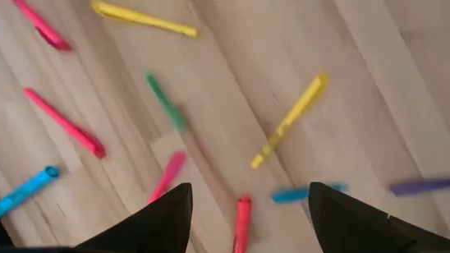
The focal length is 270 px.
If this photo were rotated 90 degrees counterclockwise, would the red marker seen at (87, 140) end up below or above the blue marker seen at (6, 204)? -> Above.
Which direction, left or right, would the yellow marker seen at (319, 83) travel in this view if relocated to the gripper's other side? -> Left.
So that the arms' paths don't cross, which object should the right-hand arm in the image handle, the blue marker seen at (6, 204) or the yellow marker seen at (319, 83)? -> The yellow marker.
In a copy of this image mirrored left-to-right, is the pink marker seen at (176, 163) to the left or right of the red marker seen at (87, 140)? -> Left.
